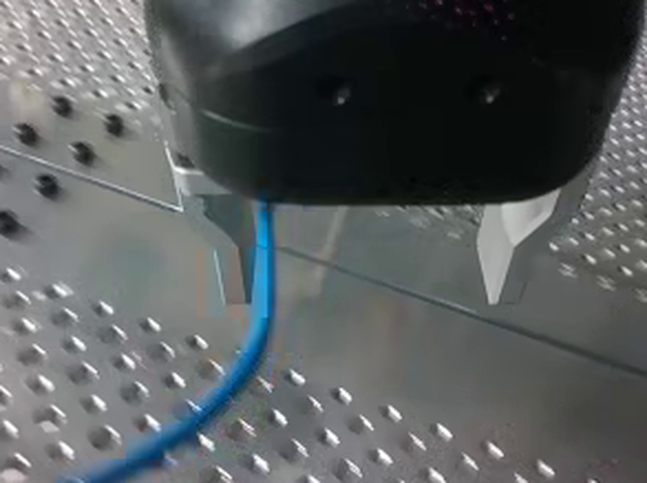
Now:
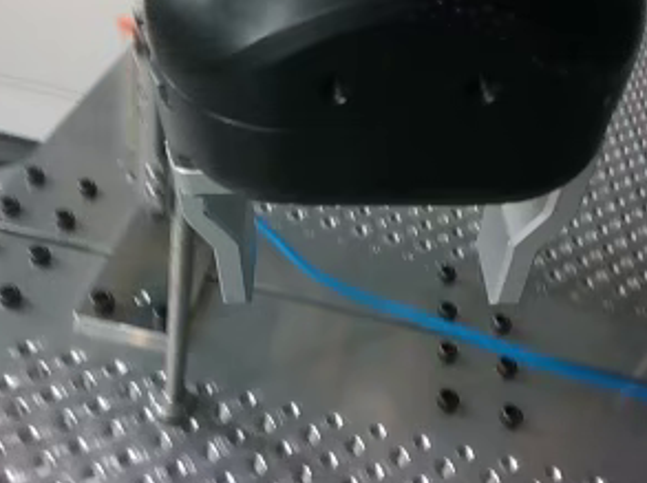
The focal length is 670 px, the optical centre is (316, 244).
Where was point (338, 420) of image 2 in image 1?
out of view
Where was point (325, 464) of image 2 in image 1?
out of view
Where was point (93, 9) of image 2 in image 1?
out of view
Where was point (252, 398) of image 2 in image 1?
out of view
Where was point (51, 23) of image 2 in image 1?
out of view
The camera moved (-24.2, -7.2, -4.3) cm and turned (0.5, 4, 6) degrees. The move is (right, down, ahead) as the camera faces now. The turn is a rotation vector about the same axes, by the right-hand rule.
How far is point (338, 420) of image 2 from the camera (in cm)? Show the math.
Match in image 1: out of view, so can't triangulate
Depth ≈ 30.3 cm
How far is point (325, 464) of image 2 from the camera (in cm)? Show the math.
Match in image 1: out of view, so can't triangulate
Depth ≈ 28.5 cm
